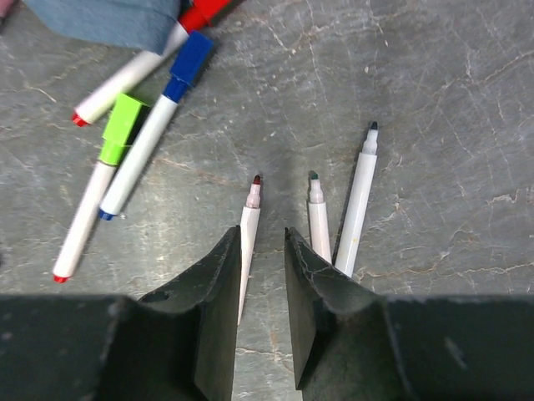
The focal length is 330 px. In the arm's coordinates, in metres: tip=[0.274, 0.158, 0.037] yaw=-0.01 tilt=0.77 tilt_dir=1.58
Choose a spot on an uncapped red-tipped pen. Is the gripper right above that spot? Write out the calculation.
Uncapped red-tipped pen: pixel (249, 221)
Spot straight below the gripper: (263, 226)
Offset right in the image ≈ -0.008 m
Offset up in the image ≈ 0.003 m
Image right, in the arm's axes = (cos(yaw), sin(yaw)) = (cos(-0.01), sin(-0.01)) = (1.000, -0.010)
Image up, in the arm's axes = (-sin(yaw), cos(yaw)) = (0.010, 1.000)
Move = offset right * image right + offset up * image up = -0.008 * (1.000, -0.010) + 0.003 * (0.010, 1.000) = (-0.008, 0.003) m
New position = tip + move = (0.274, 0.158) + (-0.008, 0.003) = (0.266, 0.161) m
Distance to move = sqrt((-0.008)^2 + 0.003^2) = 0.009 m
Lined up (within 0.02 m)? 0.009 < 0.02, so yes
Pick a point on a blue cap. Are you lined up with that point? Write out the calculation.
Blue cap: pixel (190, 57)
Spot straight below the gripper: (263, 226)
Offset right in the image ≈ -0.034 m
Offset up in the image ≈ 0.083 m
Image right, in the arm's axes = (cos(yaw), sin(yaw)) = (cos(-0.01), sin(-0.01)) = (1.000, -0.010)
Image up, in the arm's axes = (-sin(yaw), cos(yaw)) = (0.010, 1.000)
Move = offset right * image right + offset up * image up = -0.034 * (1.000, -0.010) + 0.083 * (0.010, 1.000) = (-0.033, 0.083) m
New position = tip + move = (0.274, 0.158) + (-0.033, 0.083) = (0.241, 0.241) m
Distance to move = sqrt((-0.033)^2 + 0.083^2) = 0.089 m
Lined up (within 0.02 m)? 0.089 >= 0.02, so no
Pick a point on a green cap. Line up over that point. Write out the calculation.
Green cap: pixel (122, 124)
Spot straight below the gripper: (263, 226)
Offset right in the image ≈ -0.068 m
Offset up in the image ≈ 0.052 m
Image right, in the arm's axes = (cos(yaw), sin(yaw)) = (cos(-0.01), sin(-0.01)) = (1.000, -0.010)
Image up, in the arm's axes = (-sin(yaw), cos(yaw)) = (0.010, 1.000)
Move = offset right * image right + offset up * image up = -0.068 * (1.000, -0.010) + 0.052 * (0.010, 1.000) = (-0.067, 0.053) m
New position = tip + move = (0.274, 0.158) + (-0.067, 0.053) = (0.207, 0.211) m
Distance to move = sqrt((-0.067)^2 + 0.053^2) = 0.085 m
Already lined up (within 0.02 m)? 0.085 >= 0.02, so no
